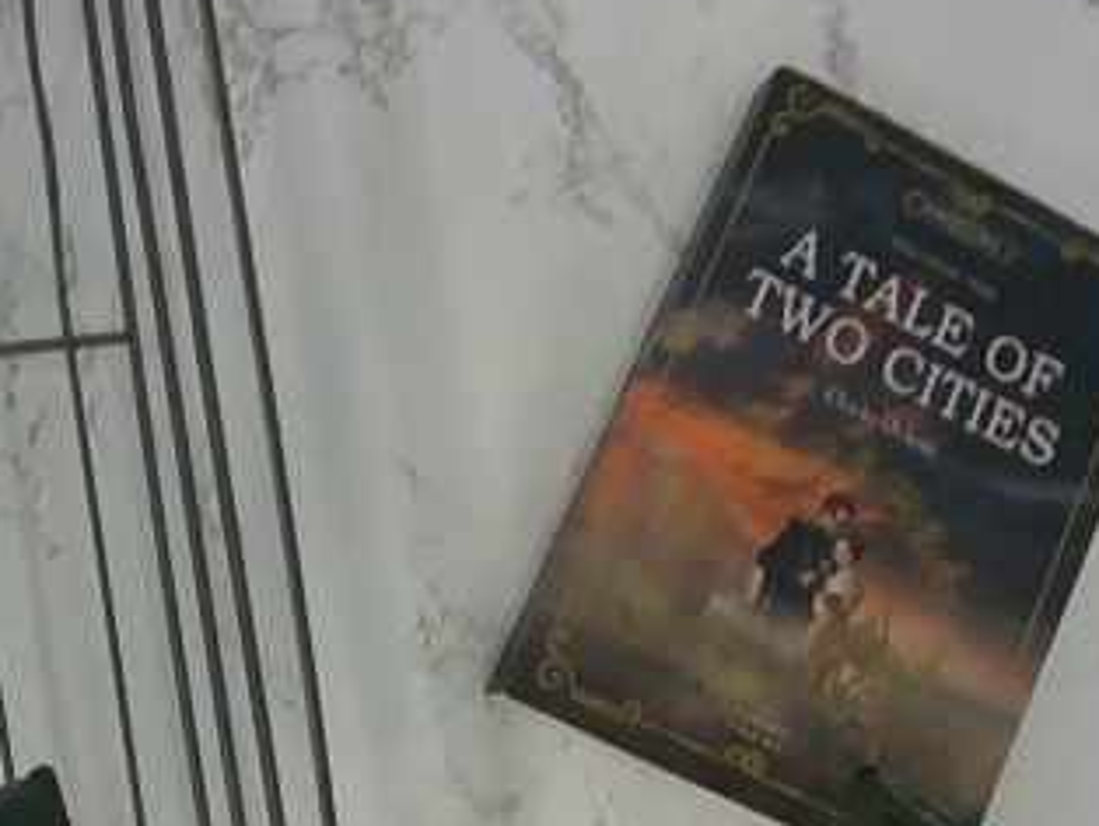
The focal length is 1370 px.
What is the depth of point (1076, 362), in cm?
41.9
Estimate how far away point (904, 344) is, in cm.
41.0
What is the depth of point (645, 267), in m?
0.417
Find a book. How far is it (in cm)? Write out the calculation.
Location: (841, 456)
Edge pixels: (717, 789), (991, 176)
Apparent size = √((991 − 717)² + (789 − 176)²) = 671 px
Actual size ≈ 20.8 cm
Distance = focal length × actual size / apparent size = 1370 × 20.8 / 671 = 42.5 cm
